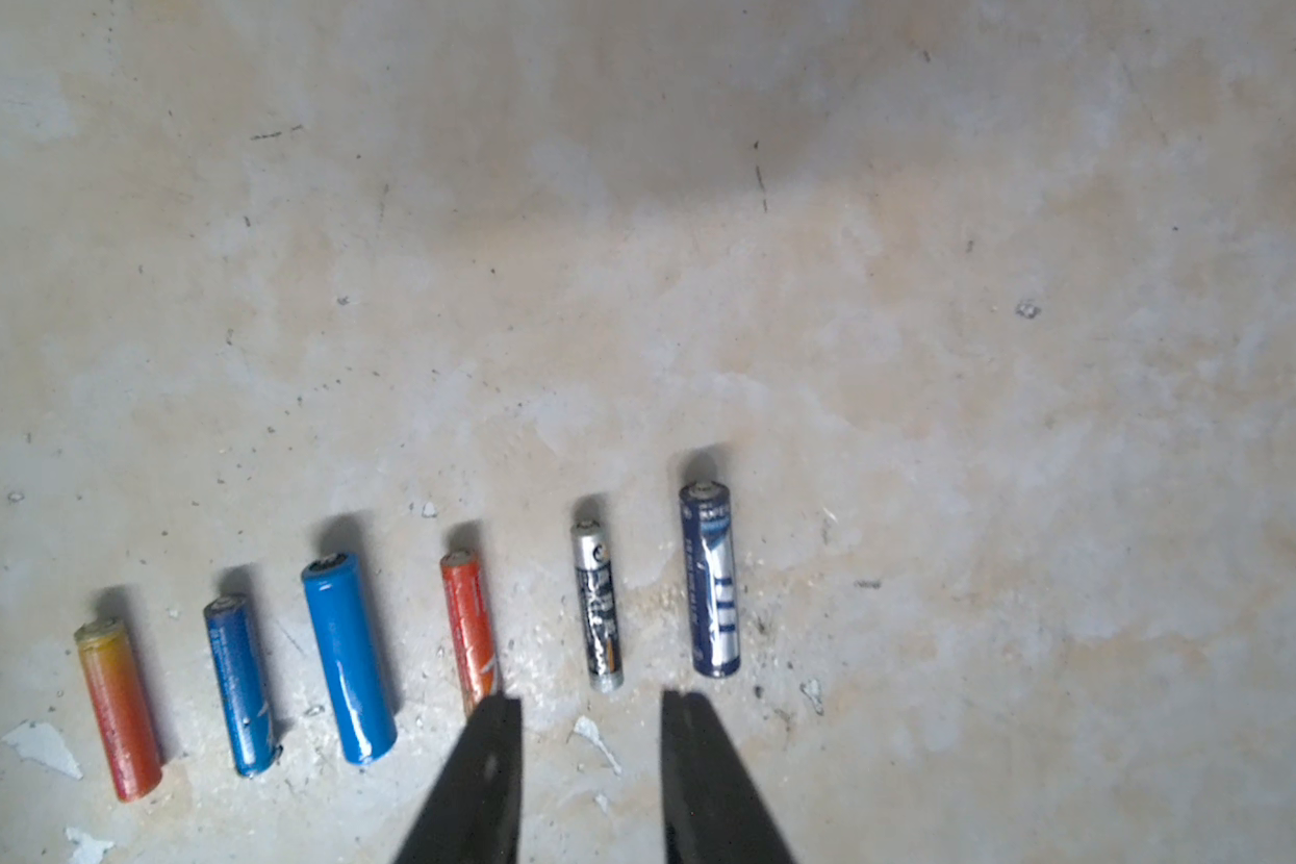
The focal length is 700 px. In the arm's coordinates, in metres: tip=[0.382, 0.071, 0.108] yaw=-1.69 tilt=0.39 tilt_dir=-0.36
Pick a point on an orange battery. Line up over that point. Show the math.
Orange battery: pixel (128, 737)
Spot straight below the gripper: (529, 508)
Error right in the picture ≈ -0.101 m
Error up in the picture ≈ -0.049 m
Picture right, in the arm's axes = (cos(yaw), sin(yaw)) = (cos(-1.69), sin(-1.69)) = (-0.119, -0.993)
Picture up, in the arm's axes = (-sin(yaw), cos(yaw)) = (0.993, -0.119)
Move = error right * picture right + error up * picture up = -0.101 * (-0.119, -0.993) + (-0.049) * (0.993, -0.119) = (-0.037, 0.106) m
Target = tip + move = (0.382, 0.071) + (-0.037, 0.106) = (0.345, 0.177) m
Length of the move = sqrt((-0.037)^2 + 0.106^2) = 0.112 m
Already lined up (within 0.02 m)? 0.112 >= 0.02, so no
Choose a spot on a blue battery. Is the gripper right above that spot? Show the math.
Blue battery: pixel (336, 599)
Spot straight below the gripper: (529, 508)
Error right in the picture ≈ -0.048 m
Error up in the picture ≈ -0.017 m
Picture right, in the arm's axes = (cos(yaw), sin(yaw)) = (cos(-1.69), sin(-1.69)) = (-0.119, -0.993)
Picture up, in the arm's axes = (-sin(yaw), cos(yaw)) = (0.993, -0.119)
Move = error right * picture right + error up * picture up = -0.048 * (-0.119, -0.993) + (-0.017) * (0.993, -0.119) = (-0.011, 0.050) m
Target = tip + move = (0.382, 0.071) + (-0.011, 0.050) = (0.371, 0.121) m
Length of the move = sqrt((-0.011)^2 + 0.050^2) = 0.051 m
Lined up (within 0.02 m)? 0.051 >= 0.02, so no
